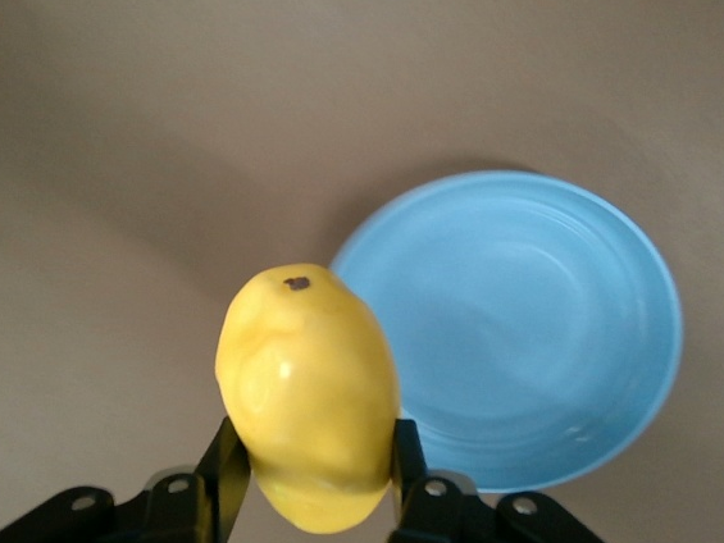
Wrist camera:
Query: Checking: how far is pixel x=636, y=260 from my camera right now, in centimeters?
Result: 26.8
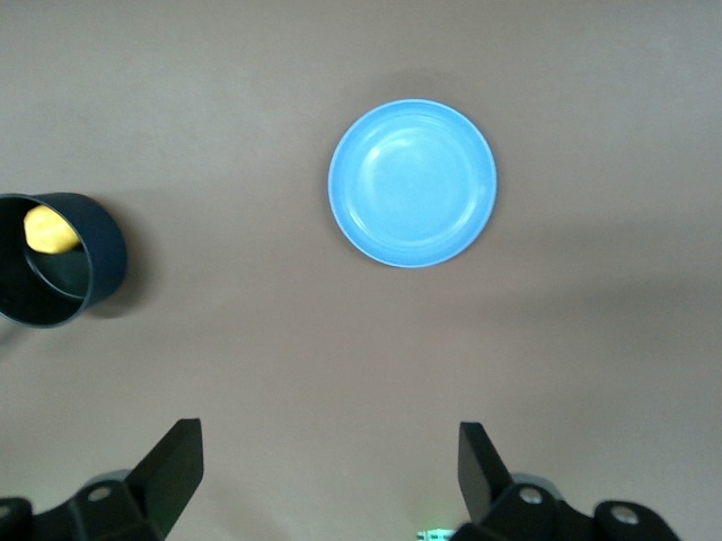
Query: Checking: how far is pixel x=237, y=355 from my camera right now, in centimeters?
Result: 63.7
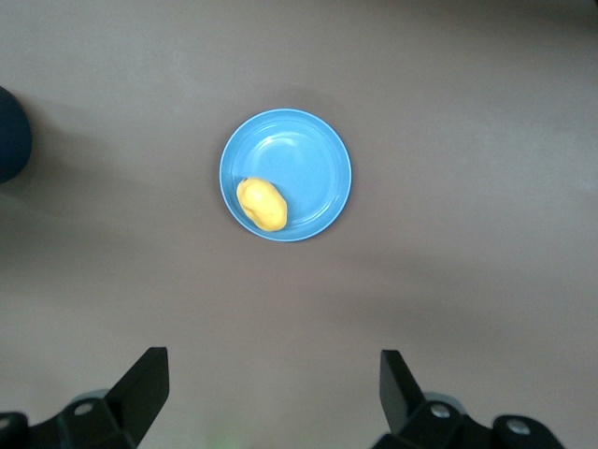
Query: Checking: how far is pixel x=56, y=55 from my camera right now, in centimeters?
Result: 53.6
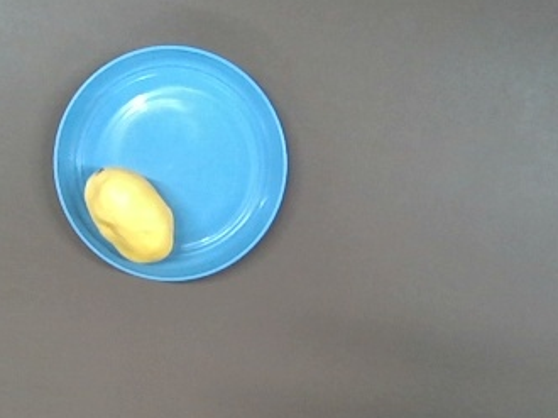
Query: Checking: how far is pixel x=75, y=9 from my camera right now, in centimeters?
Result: 55.8
